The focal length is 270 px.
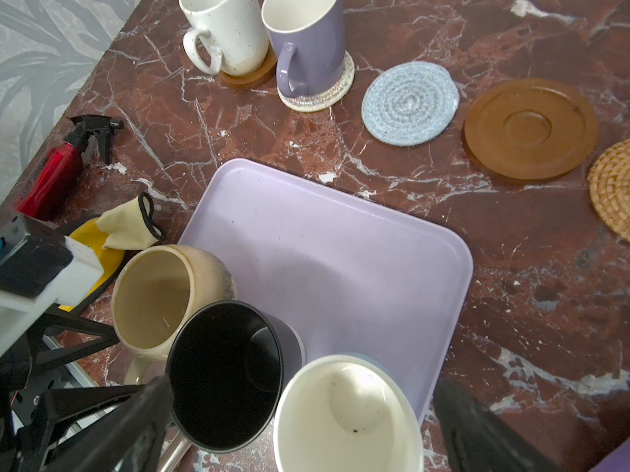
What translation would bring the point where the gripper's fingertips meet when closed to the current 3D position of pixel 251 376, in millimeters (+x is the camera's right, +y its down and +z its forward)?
(-56, 80, 167)

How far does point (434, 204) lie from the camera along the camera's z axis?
11.23 inches

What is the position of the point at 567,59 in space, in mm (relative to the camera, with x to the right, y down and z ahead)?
(264, -174, 300)

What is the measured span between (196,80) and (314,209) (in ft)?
1.00

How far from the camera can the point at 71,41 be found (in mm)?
505

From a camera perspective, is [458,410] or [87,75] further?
[87,75]

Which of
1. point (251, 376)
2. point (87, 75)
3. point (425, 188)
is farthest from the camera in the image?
point (87, 75)

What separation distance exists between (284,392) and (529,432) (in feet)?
0.66

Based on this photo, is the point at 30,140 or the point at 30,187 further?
the point at 30,140

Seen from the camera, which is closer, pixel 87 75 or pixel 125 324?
pixel 125 324

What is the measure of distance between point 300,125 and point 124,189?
0.930 ft

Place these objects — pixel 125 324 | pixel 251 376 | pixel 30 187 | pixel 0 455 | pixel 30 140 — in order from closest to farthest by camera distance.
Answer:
pixel 0 455 → pixel 125 324 → pixel 251 376 → pixel 30 187 → pixel 30 140

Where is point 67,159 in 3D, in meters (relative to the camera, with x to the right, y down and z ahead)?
(-0.390, -0.113, 0.396)

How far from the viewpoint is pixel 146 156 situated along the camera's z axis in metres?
0.40

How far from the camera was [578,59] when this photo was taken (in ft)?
0.97

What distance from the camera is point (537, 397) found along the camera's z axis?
0.22 meters

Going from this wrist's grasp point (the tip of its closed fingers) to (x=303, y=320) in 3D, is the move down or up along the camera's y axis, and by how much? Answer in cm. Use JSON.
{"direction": "down", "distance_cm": 3.1}

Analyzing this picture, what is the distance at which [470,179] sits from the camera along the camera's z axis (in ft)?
0.93

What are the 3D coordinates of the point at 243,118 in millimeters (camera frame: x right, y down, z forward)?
(-103, -157, 377)

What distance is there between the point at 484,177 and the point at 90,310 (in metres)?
0.50

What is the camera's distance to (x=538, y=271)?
249 mm

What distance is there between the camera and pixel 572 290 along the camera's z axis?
240 millimetres

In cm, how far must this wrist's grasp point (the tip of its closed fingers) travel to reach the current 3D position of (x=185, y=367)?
14.2

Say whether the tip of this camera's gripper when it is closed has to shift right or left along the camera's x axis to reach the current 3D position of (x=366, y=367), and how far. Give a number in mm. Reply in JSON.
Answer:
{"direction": "right", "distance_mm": 37}

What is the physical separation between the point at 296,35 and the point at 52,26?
549 mm

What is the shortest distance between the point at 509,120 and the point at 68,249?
0.39 m

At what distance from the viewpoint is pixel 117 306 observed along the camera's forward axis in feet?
0.74
